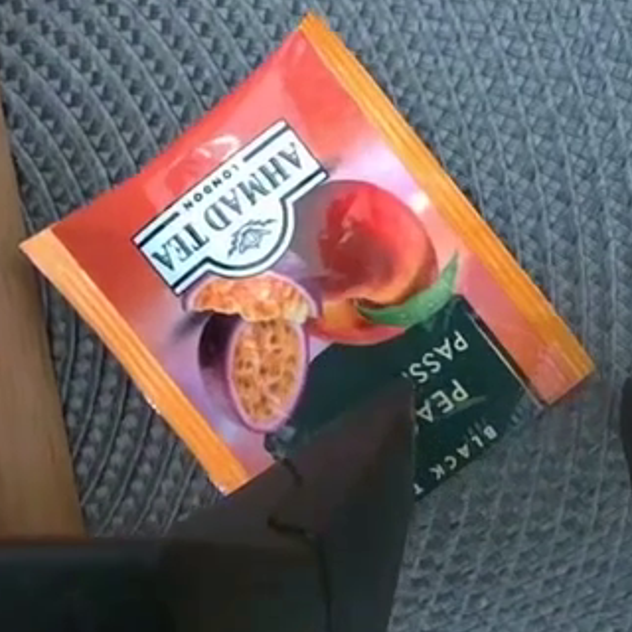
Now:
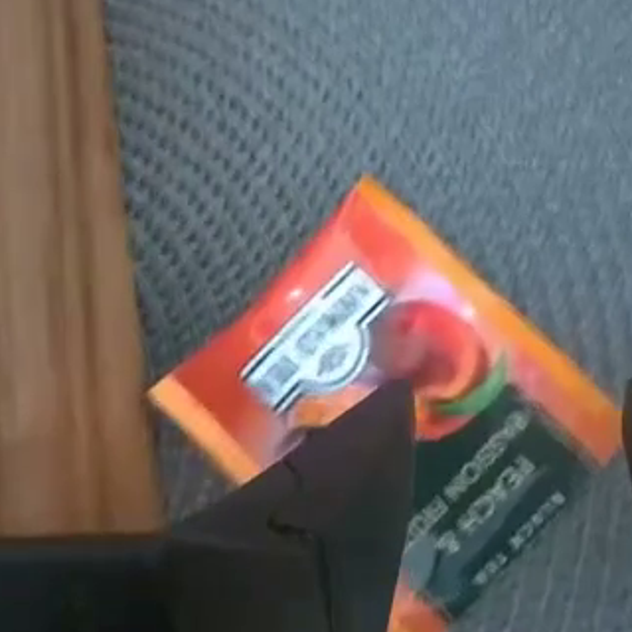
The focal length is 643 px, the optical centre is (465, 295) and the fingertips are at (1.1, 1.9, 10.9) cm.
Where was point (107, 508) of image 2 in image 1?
out of view
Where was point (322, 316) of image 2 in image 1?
[239, 185]
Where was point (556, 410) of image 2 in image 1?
[506, 331]
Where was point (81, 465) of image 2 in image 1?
out of view
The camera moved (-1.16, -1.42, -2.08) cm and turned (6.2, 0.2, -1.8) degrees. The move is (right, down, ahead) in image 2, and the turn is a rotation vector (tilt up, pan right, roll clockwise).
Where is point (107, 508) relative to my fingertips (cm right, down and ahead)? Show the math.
In image 1: out of view, so can't triangulate
Depth: about 11.8 cm
Right of the camera = (x - centre x) * depth / focal length = (107 - 465) * 11.8 / 643 = -6.6 cm
Down from the camera = (y - centre y) * depth / focal length = (508 - 295) * 11.8 / 643 = 3.9 cm
Offset = (right, down, depth) - fingertips = (-6.6, 3.9, 11.8) - (1.1, 1.9, 10.9) = (-7.7, 2.0, 0.9) cm
Between the fingers? no
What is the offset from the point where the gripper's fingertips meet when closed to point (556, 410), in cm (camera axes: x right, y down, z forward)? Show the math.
In image 1: (506, 331)
Lens distortion: small
Corrected for the turn = (506, 331) rotated by (-6.2, -0.2, 1.8) degrees = (502, 403)
Parallax in x = 502 - 556 = -54 px
Pixels from centre = 502 - 465 = 37 px
Depth = (focal length * move right - pixels from centre * move ahead) / parallax = (643 * (-1.16) - 37 * (-2.08)) / (-54) = (-745.88 - (-76.96)) / (-54) = -668.92 / (-54) = 12.4 cm
Right of the camera = (x - centre x) * depth / focal length = (556 - 465) * 12.4 / 643 = 1.8 cm
Down from the camera = (y - centre y) * depth / focal length = (410 - 295) * 12.4 / 643 = 2.2 cm
Offset = (right, down, depth) - fingertips = (1.8, 2.2, 12.4) - (1.1, 1.9, 10.9) = (0.7, 0.3, 1.5) cm
Between the fingers? maybe
